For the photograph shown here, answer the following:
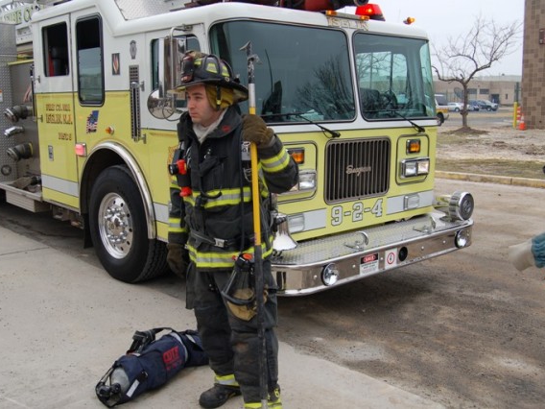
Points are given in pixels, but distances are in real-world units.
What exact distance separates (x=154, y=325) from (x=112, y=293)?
898mm

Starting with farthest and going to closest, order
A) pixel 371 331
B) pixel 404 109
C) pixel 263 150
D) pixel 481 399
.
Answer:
pixel 404 109, pixel 371 331, pixel 481 399, pixel 263 150

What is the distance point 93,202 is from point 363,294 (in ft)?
8.60

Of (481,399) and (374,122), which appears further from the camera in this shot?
(374,122)

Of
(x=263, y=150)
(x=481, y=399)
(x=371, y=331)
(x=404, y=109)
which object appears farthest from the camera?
(x=404, y=109)

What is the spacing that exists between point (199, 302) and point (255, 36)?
6.80 ft

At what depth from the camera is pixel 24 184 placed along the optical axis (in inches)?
291

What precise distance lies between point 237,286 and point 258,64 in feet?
6.57

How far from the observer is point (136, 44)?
4987mm

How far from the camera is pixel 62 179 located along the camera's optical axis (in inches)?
246

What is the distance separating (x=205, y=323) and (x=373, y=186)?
2408mm

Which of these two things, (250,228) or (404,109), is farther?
(404,109)

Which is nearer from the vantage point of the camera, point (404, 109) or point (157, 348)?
point (157, 348)

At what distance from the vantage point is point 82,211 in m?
5.94

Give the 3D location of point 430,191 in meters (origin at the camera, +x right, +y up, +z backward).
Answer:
(1.51, 0.12, -5.86)

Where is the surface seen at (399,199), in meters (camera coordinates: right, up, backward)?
(1.14, 0.05, -5.50)

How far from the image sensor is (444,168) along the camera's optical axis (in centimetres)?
1355

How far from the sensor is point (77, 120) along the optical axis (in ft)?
19.3

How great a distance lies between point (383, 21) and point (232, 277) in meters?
3.31

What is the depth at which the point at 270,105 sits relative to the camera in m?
4.48

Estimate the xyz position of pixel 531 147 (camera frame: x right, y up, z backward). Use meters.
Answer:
(7.24, 1.60, -17.24)

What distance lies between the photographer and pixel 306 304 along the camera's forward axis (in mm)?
5177

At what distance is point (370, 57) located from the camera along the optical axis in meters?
5.24
